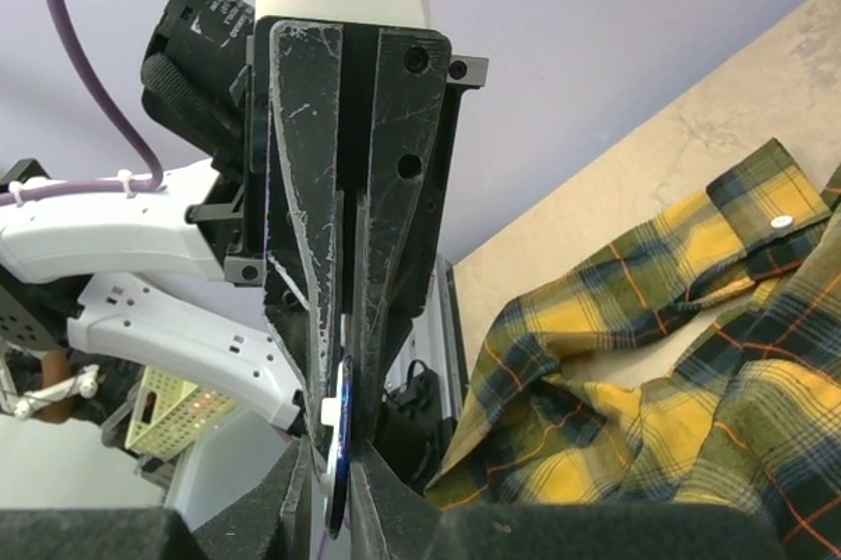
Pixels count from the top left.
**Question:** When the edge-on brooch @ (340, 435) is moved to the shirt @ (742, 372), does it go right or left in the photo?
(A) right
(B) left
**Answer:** A

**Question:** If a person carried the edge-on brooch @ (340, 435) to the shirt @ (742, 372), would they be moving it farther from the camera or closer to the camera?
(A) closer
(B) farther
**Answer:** B

